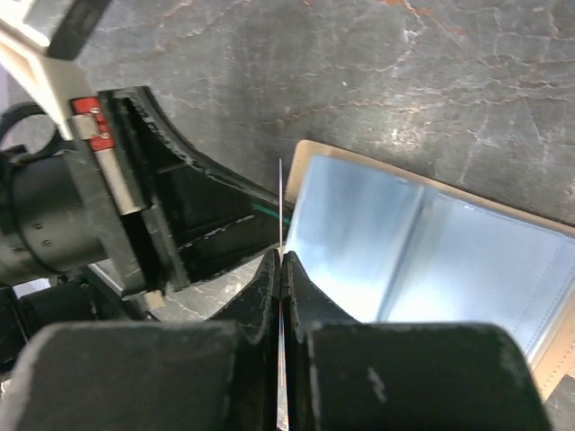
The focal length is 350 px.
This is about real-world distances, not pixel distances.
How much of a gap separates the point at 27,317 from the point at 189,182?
0.281m

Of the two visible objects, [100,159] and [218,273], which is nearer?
[100,159]

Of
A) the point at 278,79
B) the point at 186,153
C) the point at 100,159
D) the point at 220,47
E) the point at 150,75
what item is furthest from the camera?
the point at 150,75

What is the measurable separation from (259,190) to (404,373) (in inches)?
6.50

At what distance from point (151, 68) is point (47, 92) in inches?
6.75

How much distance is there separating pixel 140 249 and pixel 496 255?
0.165m

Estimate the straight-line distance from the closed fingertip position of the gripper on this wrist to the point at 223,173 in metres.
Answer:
0.060

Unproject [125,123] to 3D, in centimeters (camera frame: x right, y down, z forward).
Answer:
(-6.8, -4.0, 14.8)

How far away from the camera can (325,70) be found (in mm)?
197

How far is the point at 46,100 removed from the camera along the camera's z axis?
0.129m

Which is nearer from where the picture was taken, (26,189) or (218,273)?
(26,189)

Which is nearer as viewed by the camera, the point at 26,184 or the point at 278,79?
the point at 26,184

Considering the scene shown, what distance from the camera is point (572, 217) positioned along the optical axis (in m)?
0.146

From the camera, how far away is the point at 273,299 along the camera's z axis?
9.4cm

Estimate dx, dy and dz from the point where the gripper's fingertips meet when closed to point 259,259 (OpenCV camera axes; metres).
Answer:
(-0.017, 0.013, 0.103)

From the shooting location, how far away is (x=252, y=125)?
23.3 centimetres

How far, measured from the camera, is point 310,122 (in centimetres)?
20.9

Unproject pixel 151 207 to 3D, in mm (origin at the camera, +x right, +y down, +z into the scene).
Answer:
(-62, -4, 162)

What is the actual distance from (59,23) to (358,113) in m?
0.139

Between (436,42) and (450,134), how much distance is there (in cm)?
4.3

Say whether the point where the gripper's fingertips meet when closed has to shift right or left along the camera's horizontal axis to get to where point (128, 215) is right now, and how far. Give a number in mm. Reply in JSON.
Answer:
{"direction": "left", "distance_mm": 68}

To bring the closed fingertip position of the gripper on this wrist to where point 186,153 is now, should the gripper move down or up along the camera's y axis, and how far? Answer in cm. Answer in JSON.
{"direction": "up", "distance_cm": 4.7}

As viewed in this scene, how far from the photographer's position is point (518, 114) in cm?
15.0

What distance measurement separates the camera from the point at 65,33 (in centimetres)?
13.5

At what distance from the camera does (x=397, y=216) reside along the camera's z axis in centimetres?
18.6

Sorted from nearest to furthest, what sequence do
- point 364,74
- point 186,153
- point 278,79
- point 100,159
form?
point 100,159 < point 186,153 < point 364,74 < point 278,79

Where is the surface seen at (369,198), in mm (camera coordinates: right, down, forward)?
(46, -10, 192)
